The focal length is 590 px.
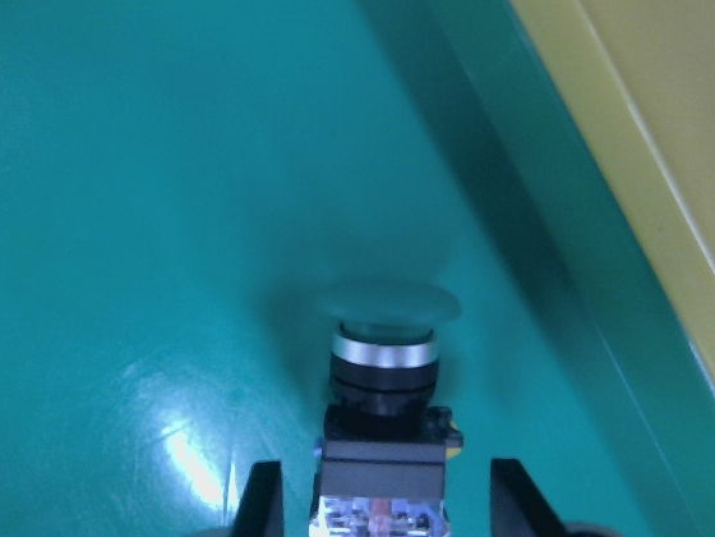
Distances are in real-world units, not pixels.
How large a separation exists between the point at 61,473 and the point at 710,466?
0.661 feet

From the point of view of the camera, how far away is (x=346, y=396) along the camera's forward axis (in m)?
0.17

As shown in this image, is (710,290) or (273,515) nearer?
(273,515)

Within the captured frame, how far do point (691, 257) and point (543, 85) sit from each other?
0.07m

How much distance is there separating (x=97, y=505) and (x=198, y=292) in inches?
3.11

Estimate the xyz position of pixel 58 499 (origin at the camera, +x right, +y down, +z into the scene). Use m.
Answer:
(-0.099, 0.076, 0.191)

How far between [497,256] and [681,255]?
0.164ft

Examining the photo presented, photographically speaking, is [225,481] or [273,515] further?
[225,481]

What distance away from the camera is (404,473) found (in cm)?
16.4

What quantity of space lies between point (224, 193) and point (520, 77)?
9.6cm

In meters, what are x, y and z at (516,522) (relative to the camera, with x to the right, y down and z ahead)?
(0.035, 0.056, 0.130)

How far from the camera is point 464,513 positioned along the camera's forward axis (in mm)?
195

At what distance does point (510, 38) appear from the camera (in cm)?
17.8

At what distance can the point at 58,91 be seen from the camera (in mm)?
181

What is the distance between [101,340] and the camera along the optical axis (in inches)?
7.39

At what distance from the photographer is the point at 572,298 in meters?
0.19

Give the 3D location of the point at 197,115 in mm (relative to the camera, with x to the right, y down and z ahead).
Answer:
(-49, -47, 183)

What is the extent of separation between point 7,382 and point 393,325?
0.13 meters

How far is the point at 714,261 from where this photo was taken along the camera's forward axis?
188 mm

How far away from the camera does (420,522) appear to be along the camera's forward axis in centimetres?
16.4
